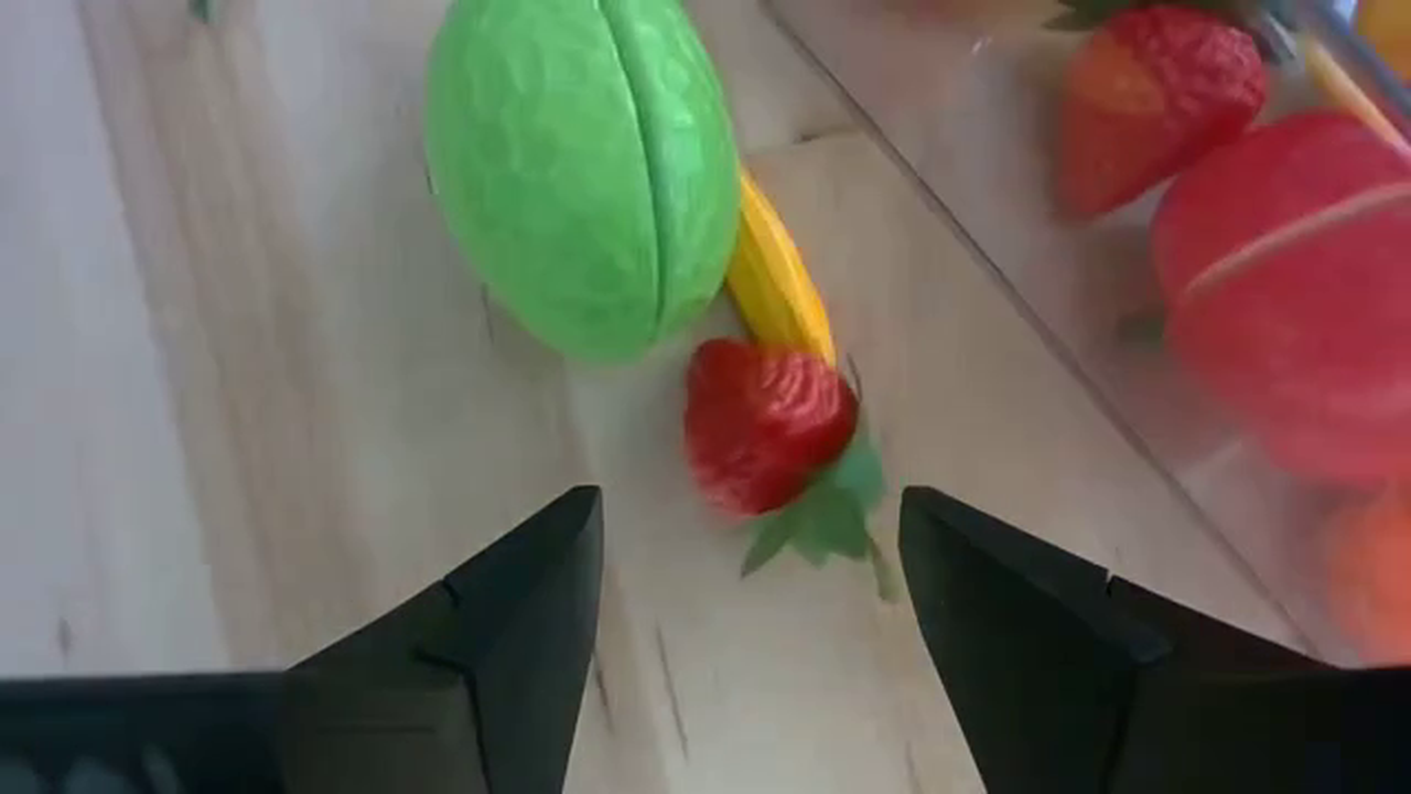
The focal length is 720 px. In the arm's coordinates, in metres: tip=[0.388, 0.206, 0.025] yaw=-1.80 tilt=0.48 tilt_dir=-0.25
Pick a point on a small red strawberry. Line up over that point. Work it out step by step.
Small red strawberry: pixel (768, 424)
Going straight down, the gripper lands at: (767, 514)
Offset right in the image ≈ 0.000 m
Offset up in the image ≈ 0.014 m
Image right, in the arm's axes = (cos(yaw), sin(yaw)) = (cos(-1.80), sin(-1.80)) = (-0.227, -0.974)
Image up, in the arm's axes = (-sin(yaw), cos(yaw)) = (0.974, -0.227)
Move = offset right × image right + offset up × image up = 0.000 × (-0.227, -0.974) + 0.014 × (0.974, -0.227) = (0.014, -0.003) m
New position = tip + move = (0.388, 0.206) + (0.014, -0.003) = (0.402, 0.203) m
Length of the move = √(0.014² + (-0.003)²) = 0.014 m
Lined up before moving (within 0.02 m)? 0.014 < 0.02, so yes
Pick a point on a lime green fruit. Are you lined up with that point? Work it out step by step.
Lime green fruit: pixel (587, 170)
Going straight down, the gripper lands at: (767, 514)
Offset right in the image ≈ -0.027 m
Offset up in the image ≈ 0.048 m
Image right, in the arm's axes = (cos(yaw), sin(yaw)) = (cos(-1.80), sin(-1.80)) = (-0.227, -0.974)
Image up, in the arm's axes = (-sin(yaw), cos(yaw)) = (0.974, -0.227)
Move = offset right × image right + offset up × image up = -0.027 × (-0.227, -0.974) + 0.048 × (0.974, -0.227) = (0.053, 0.015) m
New position = tip + move = (0.388, 0.206) + (0.053, 0.015) = (0.441, 0.221) m
Length of the move = √(0.053² + 0.015²) = 0.055 m
Lined up (within 0.02 m)? 0.055 ≥ 0.02, so no
